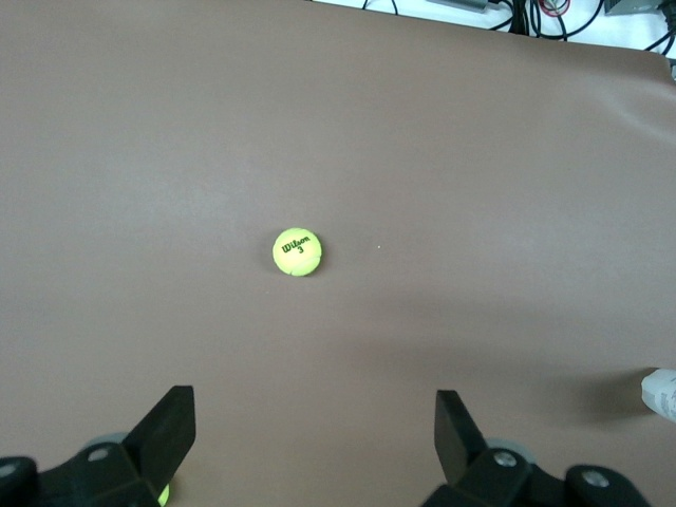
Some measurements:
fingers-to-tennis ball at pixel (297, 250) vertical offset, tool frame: Up: 1.5 inches
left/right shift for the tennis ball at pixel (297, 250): Left: 2.0 inches
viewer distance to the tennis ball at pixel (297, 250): 22.1 inches
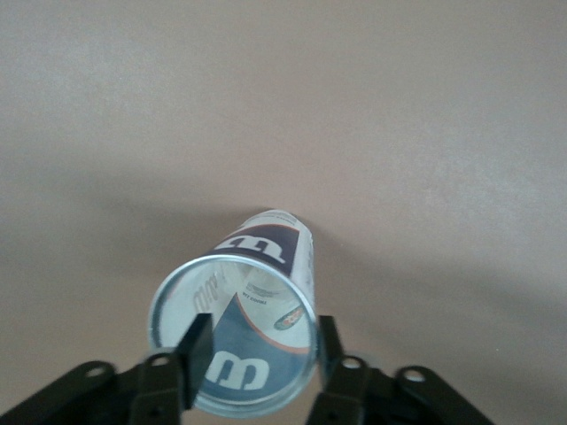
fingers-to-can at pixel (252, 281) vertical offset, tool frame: Up: 0.5 inches
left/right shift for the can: Left: 0.5 inches
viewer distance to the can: 9.2 inches
